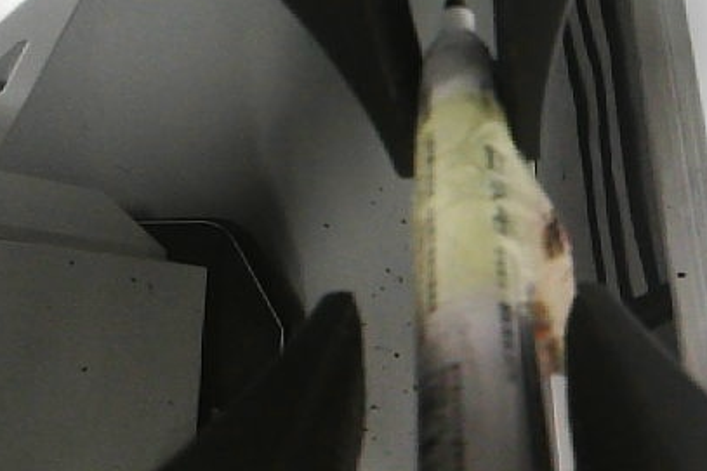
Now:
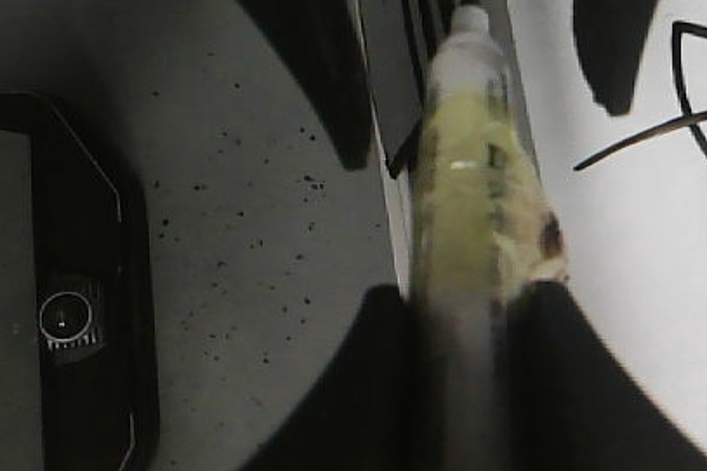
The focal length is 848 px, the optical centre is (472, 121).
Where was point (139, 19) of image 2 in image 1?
[318, 152]
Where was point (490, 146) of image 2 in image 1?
moved
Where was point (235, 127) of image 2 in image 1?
[398, 264]
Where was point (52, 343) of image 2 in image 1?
out of view
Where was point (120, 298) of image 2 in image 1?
hidden
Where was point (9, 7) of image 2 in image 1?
[204, 135]
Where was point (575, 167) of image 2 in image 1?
out of view
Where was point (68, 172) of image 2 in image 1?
[239, 306]
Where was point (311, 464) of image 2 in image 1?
on the gripper
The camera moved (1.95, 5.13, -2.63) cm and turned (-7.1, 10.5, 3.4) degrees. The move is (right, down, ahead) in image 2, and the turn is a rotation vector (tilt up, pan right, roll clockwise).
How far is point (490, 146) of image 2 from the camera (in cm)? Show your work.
In image 1: it moved, so can't triangulate
Depth by eye ≈ 13.3 cm
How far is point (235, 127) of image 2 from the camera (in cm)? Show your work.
In image 1: (398, 264)
Lens distortion: small
With the camera's turn undone = (398, 264) rotated by (7.1, -10.5, -3.4) degrees = (245, 169)
Shift in y = 169 - 127 = 42 px
Pixels from centre = 169 - 121 = 48 px
Depth = (focal length * move down - pixels from centre * move ahead) / shift = (848 * 5.13 - 48 * (-2.63)) / 42 = (4350.24 - (-126.24)) / 42 = 4476.48 / 42 = 106.6 cm
